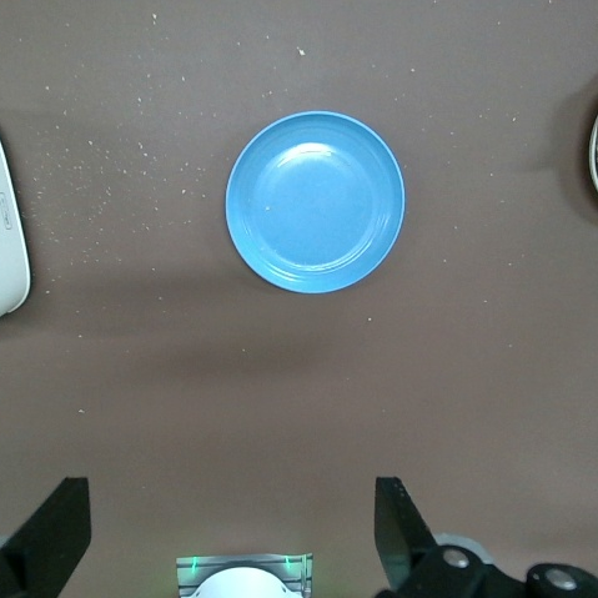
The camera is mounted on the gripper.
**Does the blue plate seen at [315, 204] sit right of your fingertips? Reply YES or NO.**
YES.

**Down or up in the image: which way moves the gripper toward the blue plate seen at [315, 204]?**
Up.

